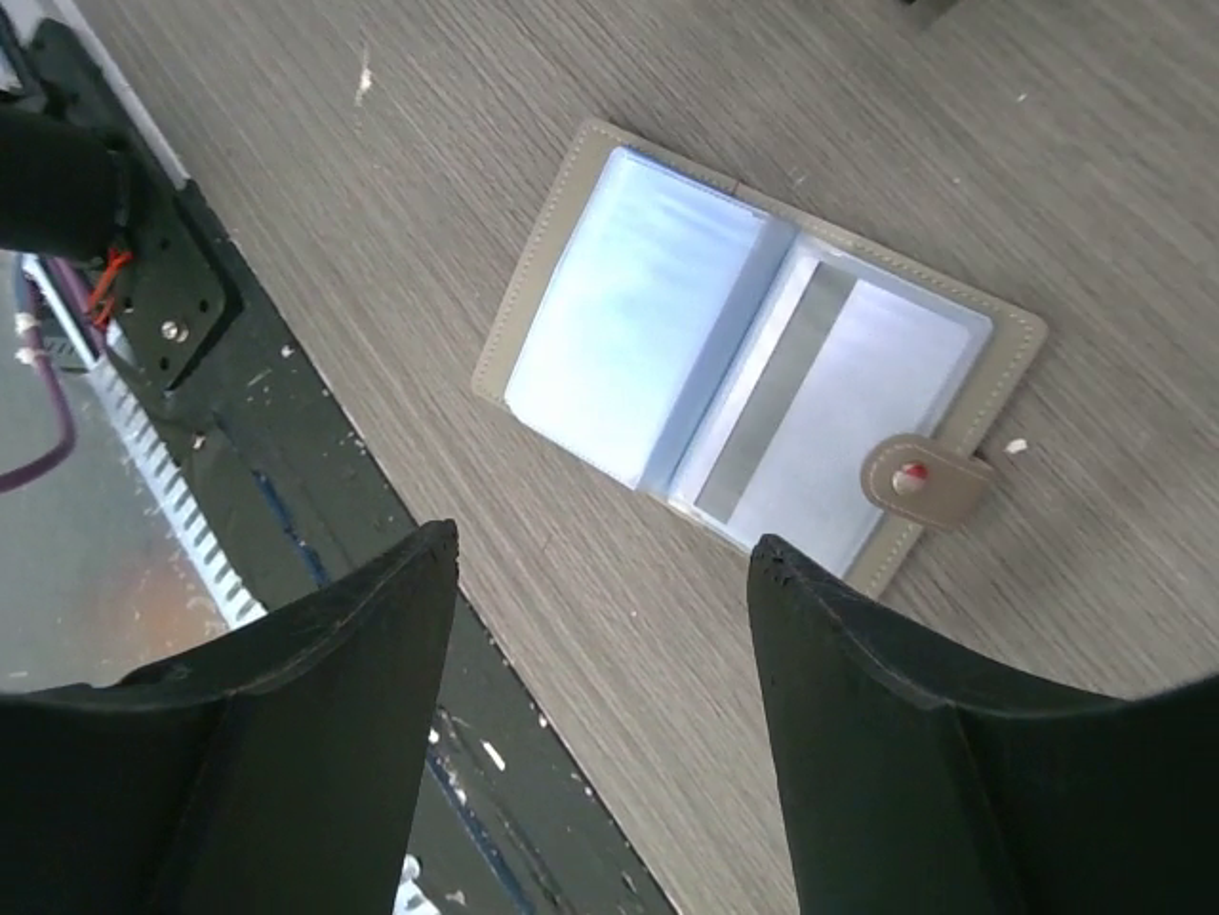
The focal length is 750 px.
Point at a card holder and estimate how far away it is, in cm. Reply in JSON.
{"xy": [764, 370], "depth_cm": 22.9}
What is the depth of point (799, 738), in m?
0.107
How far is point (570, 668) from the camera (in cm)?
28.0
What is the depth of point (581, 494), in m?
0.272
